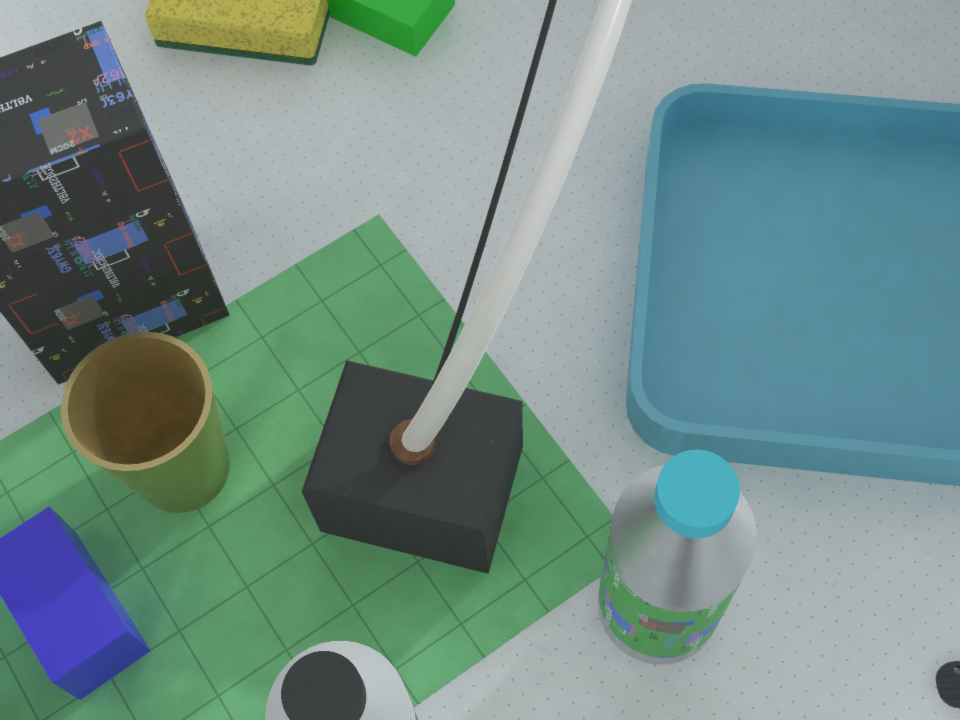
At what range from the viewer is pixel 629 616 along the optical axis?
22.03 inches

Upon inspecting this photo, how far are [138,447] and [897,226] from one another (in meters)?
0.42

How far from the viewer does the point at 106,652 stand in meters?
0.59

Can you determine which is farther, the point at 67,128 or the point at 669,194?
the point at 669,194

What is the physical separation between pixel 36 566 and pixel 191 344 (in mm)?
147

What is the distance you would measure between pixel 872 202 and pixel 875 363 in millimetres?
97

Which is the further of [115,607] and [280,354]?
[280,354]

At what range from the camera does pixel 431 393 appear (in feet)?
1.84

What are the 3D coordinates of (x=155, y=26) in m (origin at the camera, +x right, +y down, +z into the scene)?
(-0.189, -0.194, 0.761)

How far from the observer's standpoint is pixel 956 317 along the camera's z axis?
0.68 metres

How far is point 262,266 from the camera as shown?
713mm

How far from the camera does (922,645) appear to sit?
614 mm

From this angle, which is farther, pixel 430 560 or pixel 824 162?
pixel 824 162

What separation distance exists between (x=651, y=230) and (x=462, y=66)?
169mm

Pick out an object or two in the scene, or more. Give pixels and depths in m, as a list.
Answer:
- cup (149, 419): 0.652 m
- bottle (675, 557): 0.495 m

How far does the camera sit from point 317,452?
597mm

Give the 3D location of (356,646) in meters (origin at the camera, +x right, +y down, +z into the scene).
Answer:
(-0.049, 0.115, 0.523)

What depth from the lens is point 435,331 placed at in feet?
2.27
